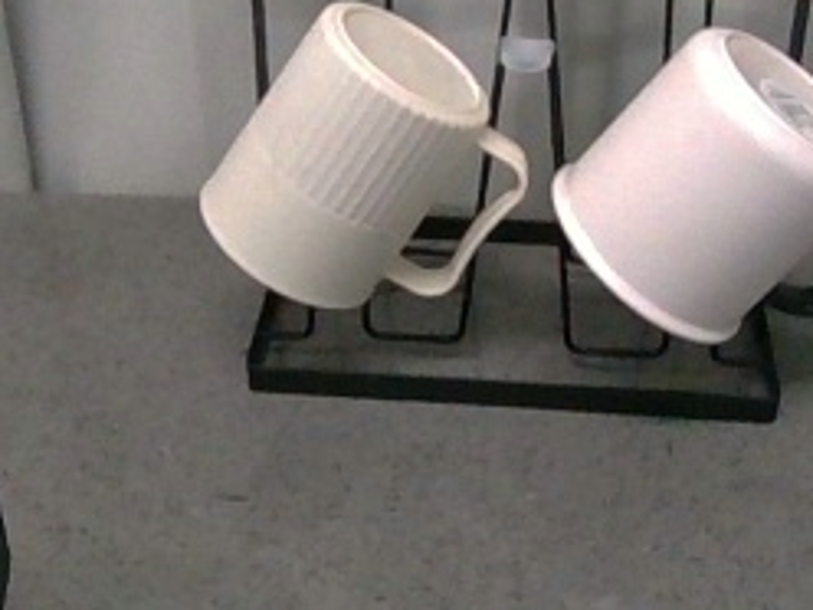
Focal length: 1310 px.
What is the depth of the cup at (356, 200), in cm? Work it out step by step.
Actual span ≈ 11.3 cm
Endpoints: (292, 296), (454, 57)
Span in pixels = √((454 − 292)² + (296 − 57)²) = 289 px
Depth = focal length × actual span ÷ span in pixels = 1310 × 11.3 ÷ 289 = 51.2 cm
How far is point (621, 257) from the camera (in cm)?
48.1
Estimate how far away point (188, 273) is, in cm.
64.3
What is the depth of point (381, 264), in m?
0.518
